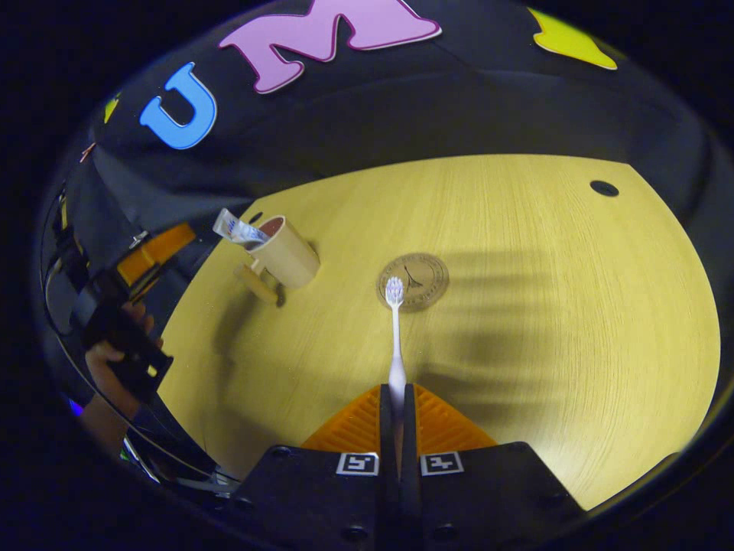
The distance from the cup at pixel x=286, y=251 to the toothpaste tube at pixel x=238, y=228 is 7.9 cm.
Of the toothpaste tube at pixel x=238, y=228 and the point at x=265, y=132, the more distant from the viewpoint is the point at x=265, y=132.
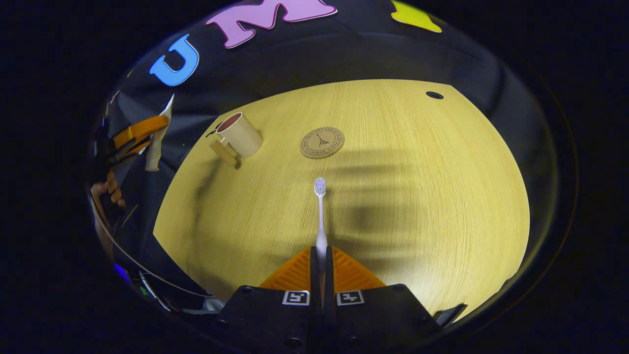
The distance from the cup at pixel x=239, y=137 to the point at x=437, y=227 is 41.3 cm.
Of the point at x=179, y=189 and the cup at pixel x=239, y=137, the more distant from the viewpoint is the point at x=179, y=189.
